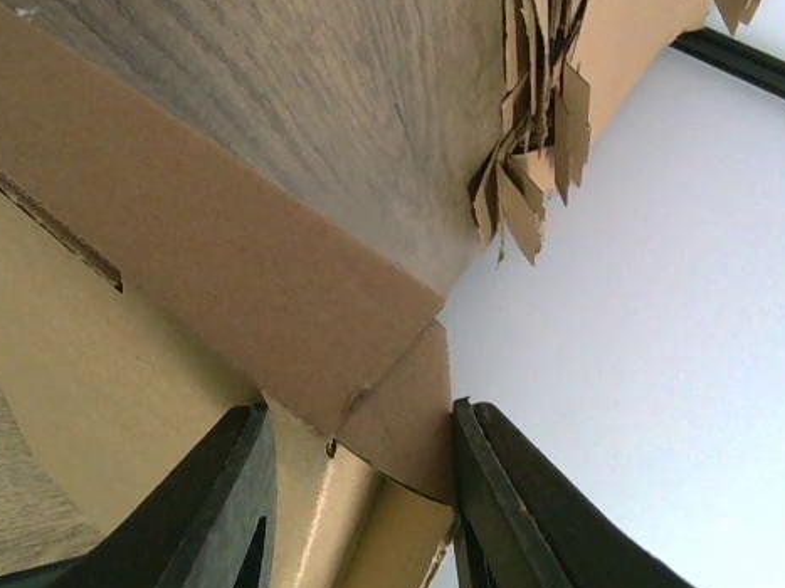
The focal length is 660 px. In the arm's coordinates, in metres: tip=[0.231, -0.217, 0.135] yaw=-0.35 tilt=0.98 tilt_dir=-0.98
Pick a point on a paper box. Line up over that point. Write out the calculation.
Paper box: at (143, 286)
Where the gripper would land: (362, 440)
Offset right in the image ≈ -0.005 m
Offset up in the image ≈ 0.010 m
Image right, in the arm's axes = (cos(yaw), sin(yaw)) = (cos(-0.35), sin(-0.35)) = (0.939, -0.343)
Image up, in the arm's axes = (-sin(yaw), cos(yaw)) = (0.343, 0.939)
Move = offset right * image right + offset up * image up = -0.005 * (0.939, -0.343) + 0.010 * (0.343, 0.939) = (-0.001, 0.011) m
New position = tip + move = (0.231, -0.217) + (-0.001, 0.011) = (0.230, -0.206) m
Length of the move = sqrt((-0.001)^2 + 0.011^2) = 0.011 m
Lined up before moving (within 0.02 m)? 0.011 < 0.02, so yes
